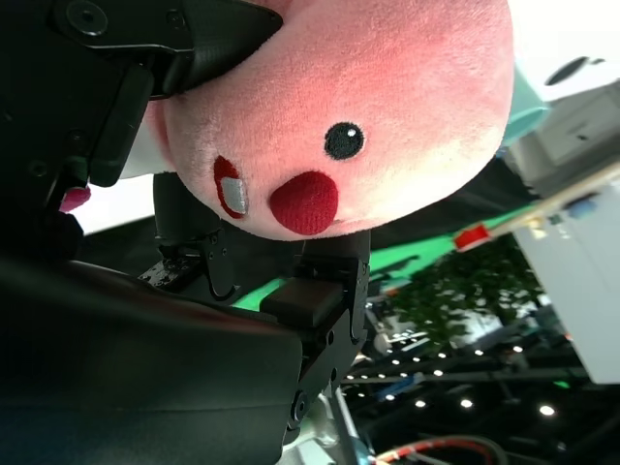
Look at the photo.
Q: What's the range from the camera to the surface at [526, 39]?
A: Its depth is about 42.6 cm.
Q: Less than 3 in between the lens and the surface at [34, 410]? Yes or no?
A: yes
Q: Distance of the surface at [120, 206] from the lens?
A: It's roughly 42.7 cm from the lens.
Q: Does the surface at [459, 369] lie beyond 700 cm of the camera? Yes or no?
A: no
